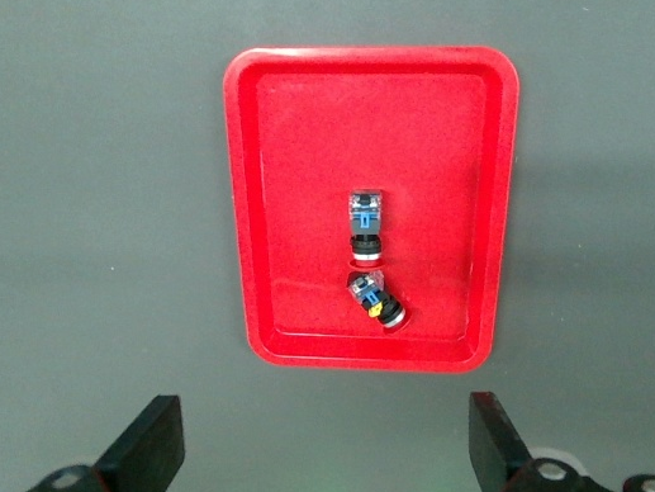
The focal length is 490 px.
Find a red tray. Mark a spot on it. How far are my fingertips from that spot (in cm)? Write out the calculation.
Where the fingertips would meet: pixel (327, 425), depth ≈ 16.4 cm
Red tray: pixel (412, 123), depth ≈ 47.1 cm
Ahead = object depth - fingertip depth = 47.1 - 16.4 = 30.7 cm
Right of the fingertips ≈ 6.2 cm
Down from the fingertips ≈ -17.4 cm
Total distance = √(ahead² + right² + down²) = √(30.7² + 6.2² + (-17.4)²) = 35.8 cm
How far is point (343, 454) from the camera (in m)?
0.621
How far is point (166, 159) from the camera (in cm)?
50.3
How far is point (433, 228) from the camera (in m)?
0.507
